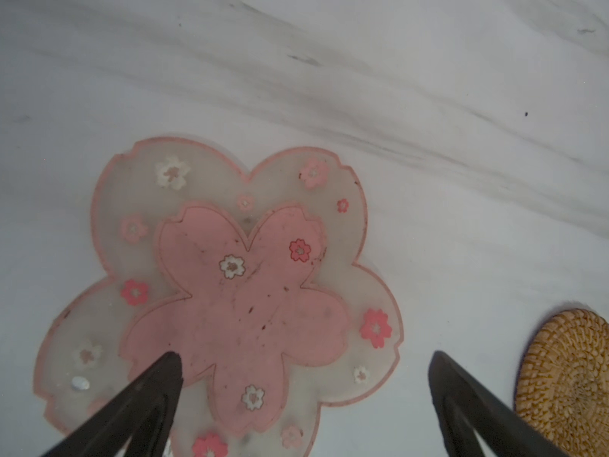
Q: What's the camera depth reading for point (106,331)?
A: The depth is 10.5 centimeters.
Q: Quick one: depth of point (282,302)?
A: Close to 12.5 centimeters.
Q: Report the depth value at point (586,16).
A: That's 18.9 centimeters.
Q: Could you estimate how far point (459,52) is from the camera?
A: 15.6 centimeters from the camera.
Q: Estimate depth: point (67,37).
A: Its depth is about 10.2 centimeters.
Q: How much distance separates the camera from point (28,404)?
A: About 9.8 centimeters.
Q: What depth would a depth sensor at the camera report for point (441,364)?
A: 8.9 centimeters or so.
